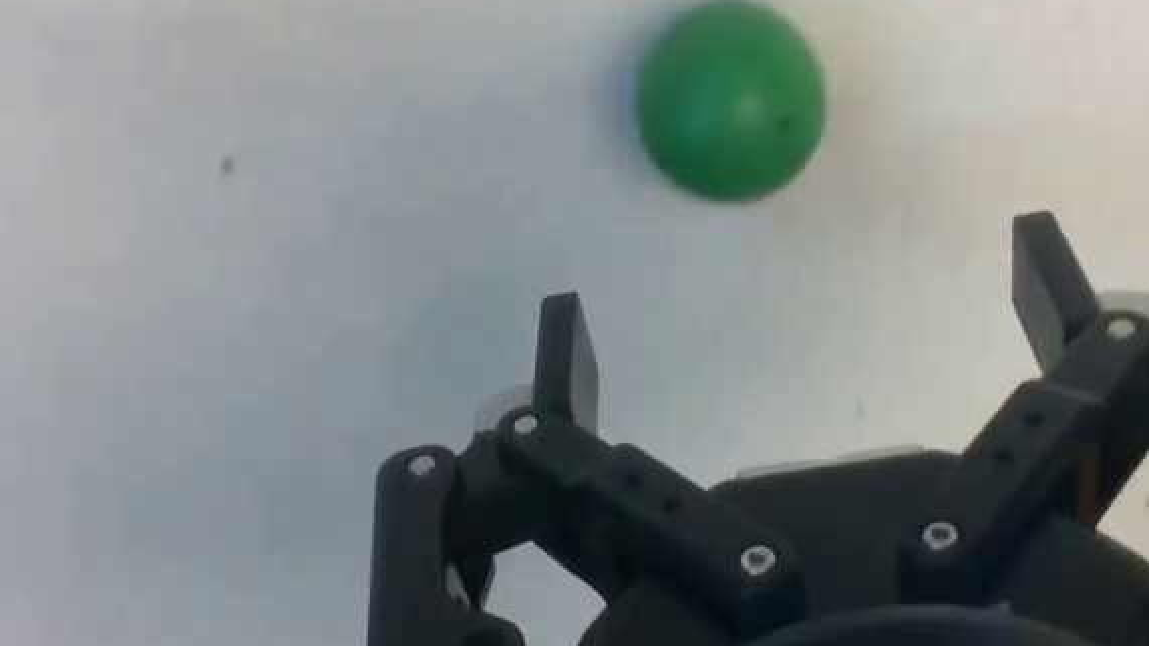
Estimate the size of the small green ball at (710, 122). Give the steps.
Actual size ~ 4.1 cm
Edges: (663, 170), (799, 34)
Size in the image = sqrt((799 - 663)**2 + (170 - 34)**2) = 192 px
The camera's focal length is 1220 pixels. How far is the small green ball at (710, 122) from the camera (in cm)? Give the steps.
Depth = focal length * actual size / size in the image = 1220 * 4.1 / 192 = 26.1 cm
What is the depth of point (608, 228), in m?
0.33
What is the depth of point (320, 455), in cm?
38.5
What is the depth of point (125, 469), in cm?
39.0
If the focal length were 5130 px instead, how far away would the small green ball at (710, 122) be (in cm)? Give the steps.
Depth = focal length * actual size / size in the image = 5130 * 4.1 / 192 = 109.5 cm
